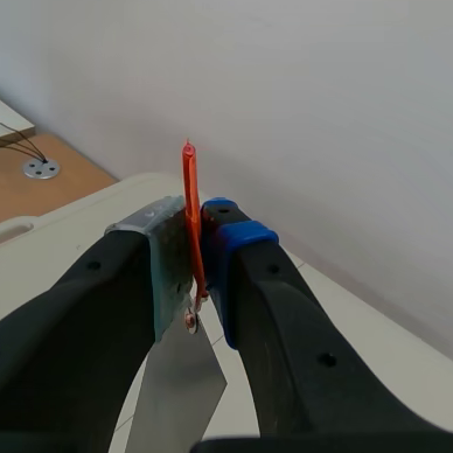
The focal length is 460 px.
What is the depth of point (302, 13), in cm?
60.9
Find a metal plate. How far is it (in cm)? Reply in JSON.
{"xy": [39, 171], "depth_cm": 97.0}
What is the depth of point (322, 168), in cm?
68.7
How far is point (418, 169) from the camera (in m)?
0.599
